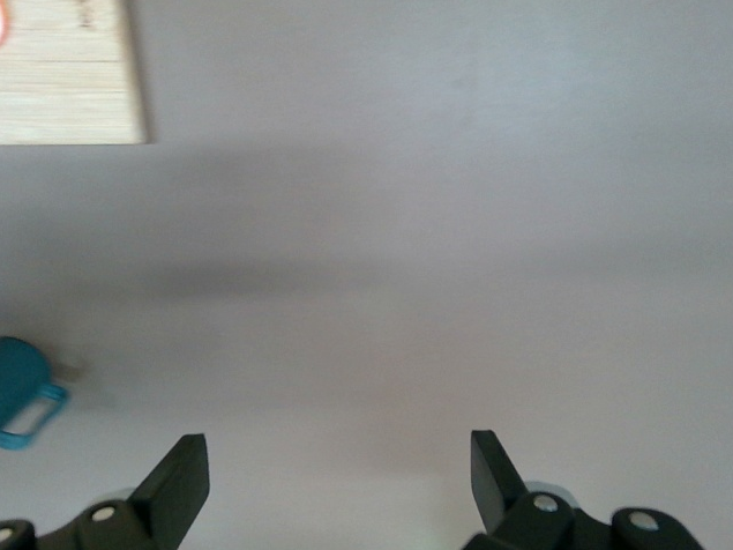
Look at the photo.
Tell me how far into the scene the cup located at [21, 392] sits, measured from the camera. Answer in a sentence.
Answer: The range from the camera to the cup located at [21, 392] is 40.7 cm.
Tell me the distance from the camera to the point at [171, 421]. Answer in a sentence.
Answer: Relative to the camera, the point at [171, 421] sits at a depth of 48.2 cm.
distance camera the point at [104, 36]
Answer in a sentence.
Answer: The depth of the point at [104, 36] is 35.4 cm.
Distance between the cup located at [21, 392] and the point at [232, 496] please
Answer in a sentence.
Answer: Taking depth into account, the cup located at [21, 392] and the point at [232, 496] are 24.5 cm apart.
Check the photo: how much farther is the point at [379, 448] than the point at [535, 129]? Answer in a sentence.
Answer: The depth offset of the point at [379, 448] relative to the point at [535, 129] is 10.7 cm.
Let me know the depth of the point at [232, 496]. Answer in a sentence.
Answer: Along the camera's viewing axis, the point at [232, 496] is 51.6 cm out.
